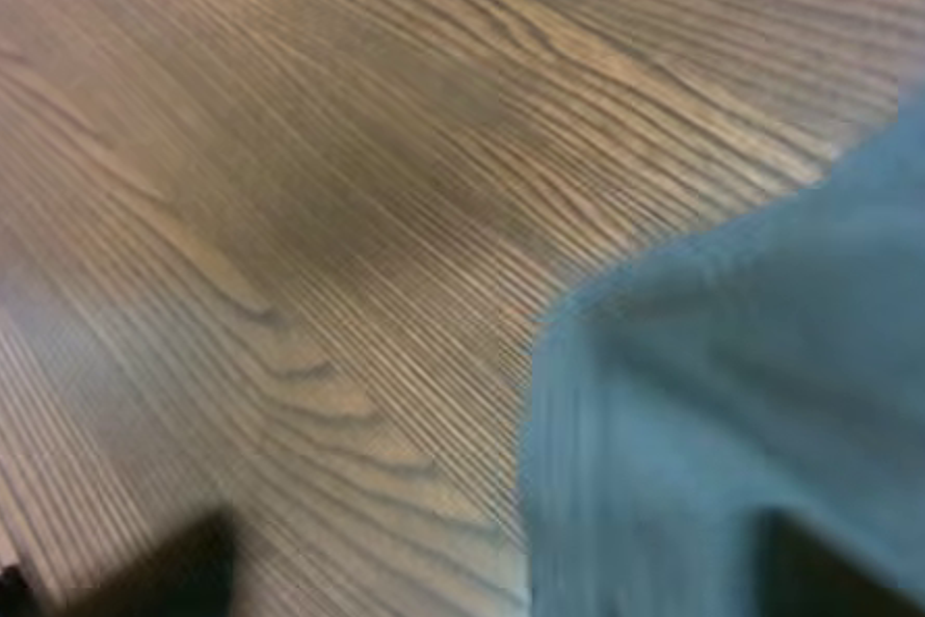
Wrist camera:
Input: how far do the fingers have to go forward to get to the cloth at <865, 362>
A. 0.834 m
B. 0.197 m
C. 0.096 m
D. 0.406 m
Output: C. 0.096 m
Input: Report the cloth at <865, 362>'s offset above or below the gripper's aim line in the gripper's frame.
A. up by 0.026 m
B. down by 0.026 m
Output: B. down by 0.026 m
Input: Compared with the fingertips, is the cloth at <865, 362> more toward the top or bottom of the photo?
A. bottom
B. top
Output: B. top
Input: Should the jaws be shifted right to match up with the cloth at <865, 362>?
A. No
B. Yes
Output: B. Yes
